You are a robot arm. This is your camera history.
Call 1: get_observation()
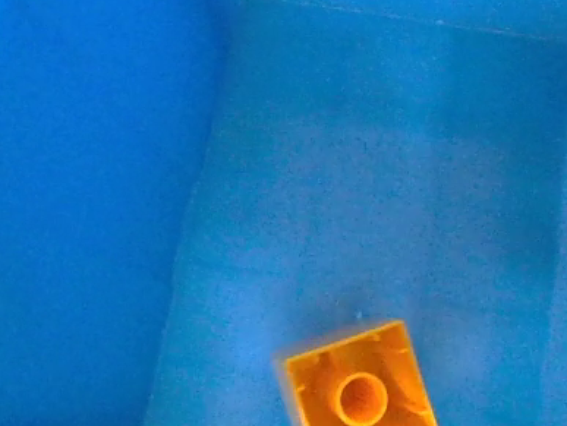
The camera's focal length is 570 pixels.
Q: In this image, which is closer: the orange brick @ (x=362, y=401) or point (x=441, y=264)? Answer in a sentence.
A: Looking at the orange brick @ (x=362, y=401) and point (x=441, y=264), the camera sits closer to the orange brick @ (x=362, y=401).
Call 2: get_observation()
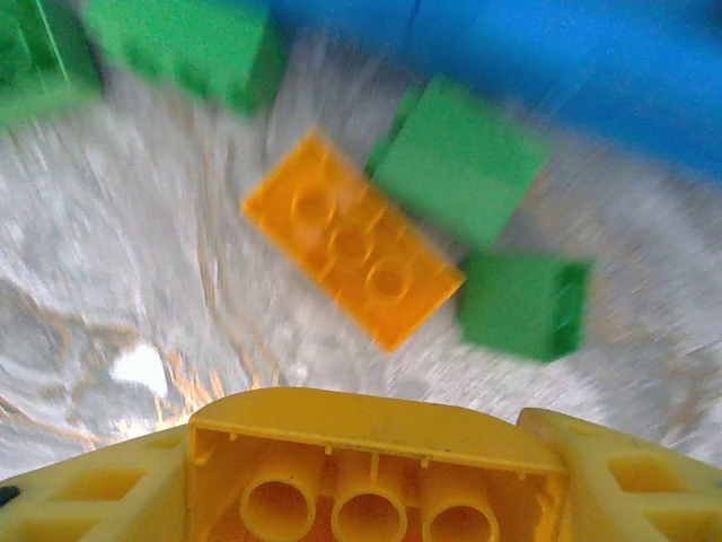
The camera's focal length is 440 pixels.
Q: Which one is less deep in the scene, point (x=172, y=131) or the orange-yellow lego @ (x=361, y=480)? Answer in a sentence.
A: Of point (x=172, y=131) and the orange-yellow lego @ (x=361, y=480), the shallower in depth is the orange-yellow lego @ (x=361, y=480).
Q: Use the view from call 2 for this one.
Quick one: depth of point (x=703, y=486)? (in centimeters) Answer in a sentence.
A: The range from the camera to point (x=703, y=486) is 6.2 centimetres.
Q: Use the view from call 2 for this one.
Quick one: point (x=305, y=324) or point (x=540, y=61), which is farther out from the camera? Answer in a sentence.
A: Looking at point (x=540, y=61) and point (x=305, y=324), the one further back is point (x=305, y=324).
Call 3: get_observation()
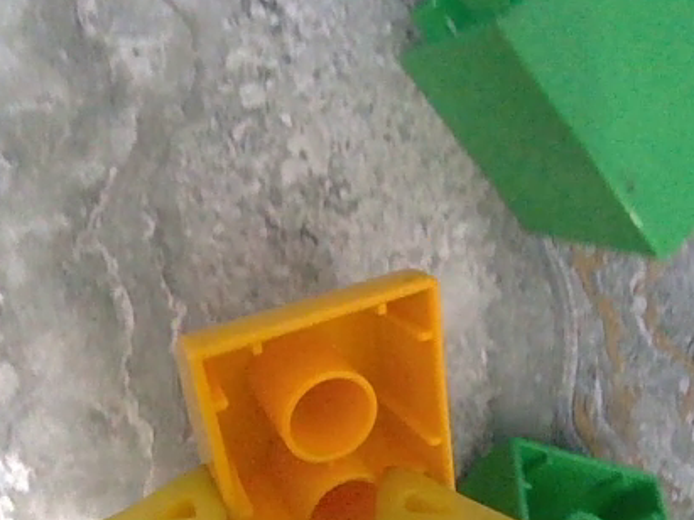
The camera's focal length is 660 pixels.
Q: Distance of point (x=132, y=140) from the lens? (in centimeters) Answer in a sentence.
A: The distance from the camera to point (x=132, y=140) is 9.6 centimetres.
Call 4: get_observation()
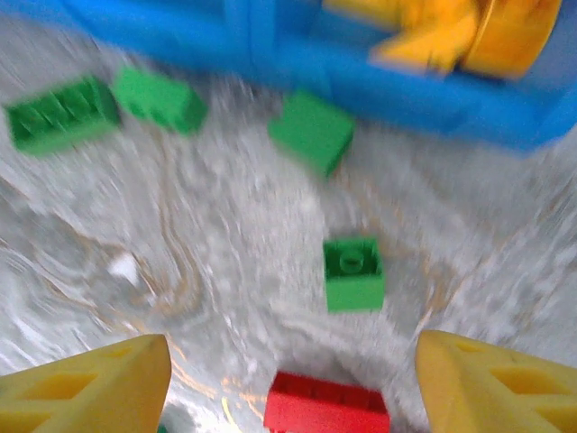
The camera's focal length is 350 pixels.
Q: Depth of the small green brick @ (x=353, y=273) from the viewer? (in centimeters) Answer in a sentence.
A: From the look of it, the small green brick @ (x=353, y=273) is 19.3 centimetres from the camera.
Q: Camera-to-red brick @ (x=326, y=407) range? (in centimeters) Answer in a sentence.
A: Seen from the camera, the red brick @ (x=326, y=407) lies at a depth of 17.9 centimetres.
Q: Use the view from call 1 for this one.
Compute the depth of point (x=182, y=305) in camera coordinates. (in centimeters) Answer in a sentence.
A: The depth of point (x=182, y=305) is 19.4 centimetres.
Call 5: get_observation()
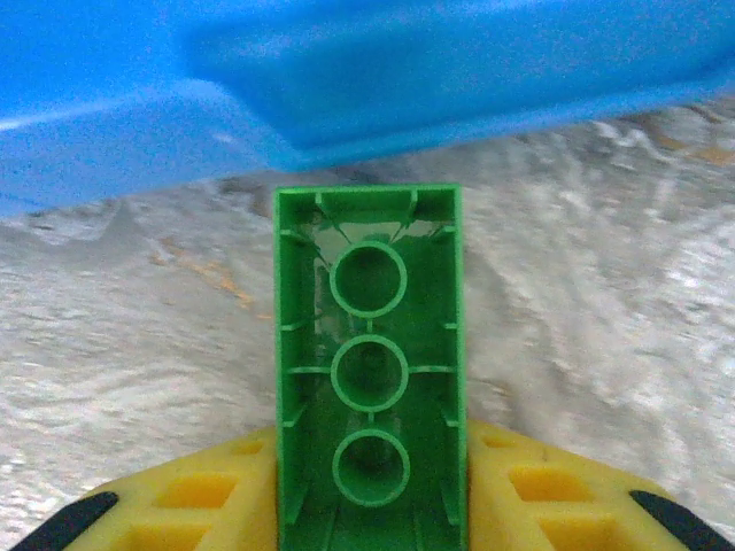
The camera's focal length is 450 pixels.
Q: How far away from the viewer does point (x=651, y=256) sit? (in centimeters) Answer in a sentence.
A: From the viewpoint of this photo, point (x=651, y=256) is 9.4 centimetres away.
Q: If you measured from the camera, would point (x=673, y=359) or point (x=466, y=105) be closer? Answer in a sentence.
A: Comparing point (x=673, y=359) with point (x=466, y=105), the nearer to the camera is point (x=466, y=105).
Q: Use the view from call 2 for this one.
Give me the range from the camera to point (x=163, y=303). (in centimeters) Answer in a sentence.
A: The camera sees point (x=163, y=303) at a depth of 15.6 centimetres.
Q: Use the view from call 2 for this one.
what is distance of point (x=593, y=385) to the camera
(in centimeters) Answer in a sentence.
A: The image puts point (x=593, y=385) at a depth of 15.8 centimetres.
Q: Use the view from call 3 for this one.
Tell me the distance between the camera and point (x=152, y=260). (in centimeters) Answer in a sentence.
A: The range from the camera to point (x=152, y=260) is 9.9 centimetres.
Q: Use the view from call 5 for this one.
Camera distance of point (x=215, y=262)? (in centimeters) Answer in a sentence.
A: Relative to the camera, point (x=215, y=262) sits at a depth of 10.0 centimetres.
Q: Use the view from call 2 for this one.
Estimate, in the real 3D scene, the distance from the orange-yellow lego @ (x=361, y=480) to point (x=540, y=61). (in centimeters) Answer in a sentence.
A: The distance separating the orange-yellow lego @ (x=361, y=480) and point (x=540, y=61) is roughly 9.8 centimetres.
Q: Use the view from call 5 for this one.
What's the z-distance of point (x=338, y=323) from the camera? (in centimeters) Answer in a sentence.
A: The distance from the camera to point (x=338, y=323) is 9.3 centimetres.
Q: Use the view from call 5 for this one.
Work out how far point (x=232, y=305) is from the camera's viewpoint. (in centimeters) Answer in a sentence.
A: Looking through the camera, point (x=232, y=305) is about 10.0 centimetres away.
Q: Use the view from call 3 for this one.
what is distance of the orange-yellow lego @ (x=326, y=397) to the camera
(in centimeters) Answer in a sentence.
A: The orange-yellow lego @ (x=326, y=397) sits 8.7 centimetres from the camera.
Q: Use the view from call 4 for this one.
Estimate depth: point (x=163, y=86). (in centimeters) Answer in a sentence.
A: Looking through the camera, point (x=163, y=86) is about 20.6 centimetres away.
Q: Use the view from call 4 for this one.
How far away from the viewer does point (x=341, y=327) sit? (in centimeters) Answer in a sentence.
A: The depth at point (x=341, y=327) is 21.3 centimetres.
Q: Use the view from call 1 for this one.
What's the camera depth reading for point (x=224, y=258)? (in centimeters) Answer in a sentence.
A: The z-distance from the camera to point (x=224, y=258) is 19.7 centimetres.
